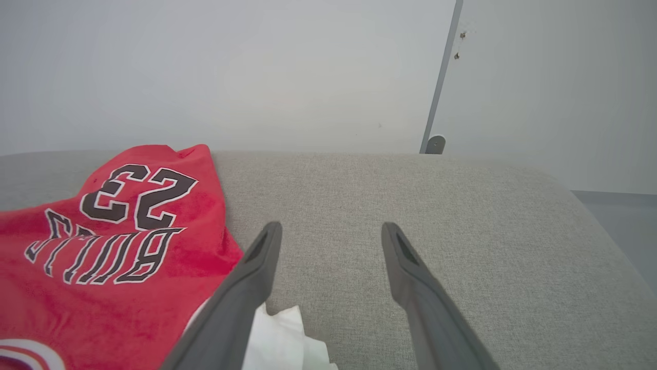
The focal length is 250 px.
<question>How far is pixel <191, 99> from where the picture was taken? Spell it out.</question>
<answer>Five hundred thirty-five millimetres.</answer>
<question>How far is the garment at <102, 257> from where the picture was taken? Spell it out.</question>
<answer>Two hundred fifteen millimetres.</answer>
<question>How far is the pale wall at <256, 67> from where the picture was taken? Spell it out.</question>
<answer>Four hundred eighty-five millimetres.</answer>
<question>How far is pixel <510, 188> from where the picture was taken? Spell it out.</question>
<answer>Three hundred twenty-six millimetres.</answer>
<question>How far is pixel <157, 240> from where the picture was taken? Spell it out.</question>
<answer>Two hundred twenty-four millimetres.</answer>
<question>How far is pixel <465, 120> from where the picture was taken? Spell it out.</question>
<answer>Five hundred eighty-eight millimetres.</answer>
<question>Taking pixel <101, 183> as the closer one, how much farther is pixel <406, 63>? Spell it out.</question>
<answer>Two hundred six millimetres.</answer>
